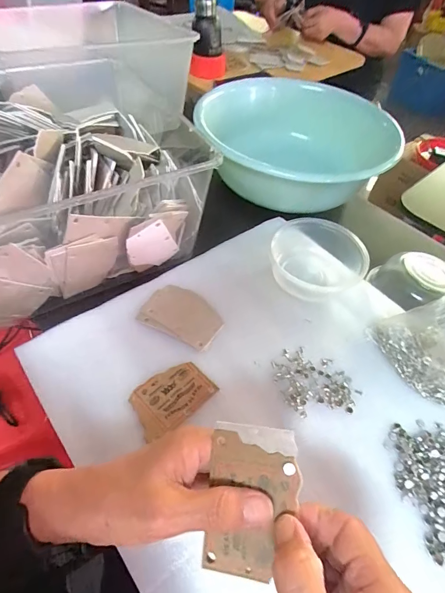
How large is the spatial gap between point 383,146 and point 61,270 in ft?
1.556

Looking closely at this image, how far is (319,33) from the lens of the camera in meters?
1.146

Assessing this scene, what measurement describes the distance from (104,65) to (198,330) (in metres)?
0.416

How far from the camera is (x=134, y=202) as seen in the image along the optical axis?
0.392m

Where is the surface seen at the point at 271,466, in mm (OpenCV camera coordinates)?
(31, 106, 217)

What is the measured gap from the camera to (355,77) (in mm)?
1348

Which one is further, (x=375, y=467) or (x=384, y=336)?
(x=384, y=336)

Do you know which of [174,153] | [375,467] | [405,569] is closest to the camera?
[405,569]

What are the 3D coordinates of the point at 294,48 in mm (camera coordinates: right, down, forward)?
(236, -807, 1136)

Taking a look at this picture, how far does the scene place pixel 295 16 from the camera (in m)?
1.189

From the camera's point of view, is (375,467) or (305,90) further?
(305,90)

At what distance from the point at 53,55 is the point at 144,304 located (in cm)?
36.1

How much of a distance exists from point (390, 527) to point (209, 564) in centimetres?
15.4

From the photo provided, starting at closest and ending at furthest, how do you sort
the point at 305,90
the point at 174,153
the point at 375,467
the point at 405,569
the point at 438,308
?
the point at 405,569 < the point at 375,467 < the point at 438,308 < the point at 174,153 < the point at 305,90

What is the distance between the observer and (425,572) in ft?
0.847

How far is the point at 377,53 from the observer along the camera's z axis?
127.6 centimetres

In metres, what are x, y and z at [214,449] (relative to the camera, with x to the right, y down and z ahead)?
(-0.005, 0.099, 0.225)

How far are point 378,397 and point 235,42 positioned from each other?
1.105 m

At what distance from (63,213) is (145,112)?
1.202ft

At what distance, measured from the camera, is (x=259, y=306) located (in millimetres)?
397

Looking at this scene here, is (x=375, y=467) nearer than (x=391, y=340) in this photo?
Yes

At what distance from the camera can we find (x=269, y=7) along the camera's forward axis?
1.195 m

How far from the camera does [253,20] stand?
50.70 inches
